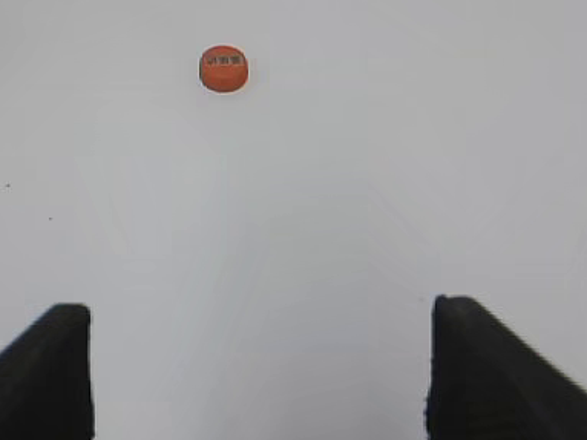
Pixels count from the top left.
The z-distance from the camera to the point at 285,391 is 0.347 m.
Looking through the camera, the point at 584,138 is about 0.455 m away.
Given the point at 186,5 and the point at 563,364, the farther one from the lens is the point at 186,5.
